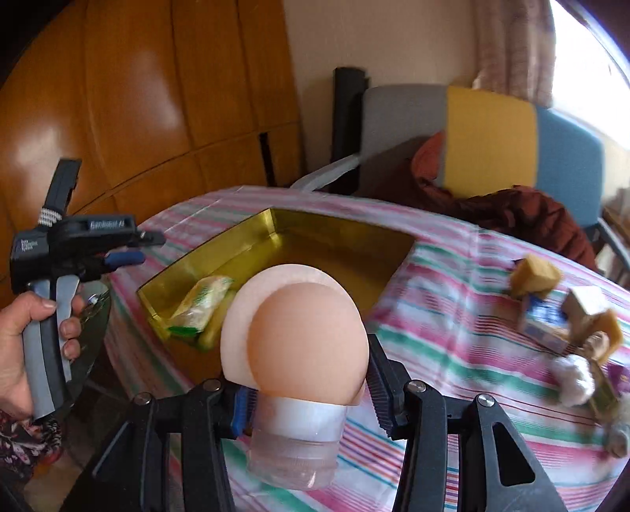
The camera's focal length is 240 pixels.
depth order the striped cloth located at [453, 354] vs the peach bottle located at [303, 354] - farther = striped cloth
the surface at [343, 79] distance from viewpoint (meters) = 0.879
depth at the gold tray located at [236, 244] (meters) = 0.391
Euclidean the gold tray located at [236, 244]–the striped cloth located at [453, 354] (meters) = 0.352
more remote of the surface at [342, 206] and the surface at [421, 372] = surface at [342, 206]
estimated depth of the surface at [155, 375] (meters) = 0.216
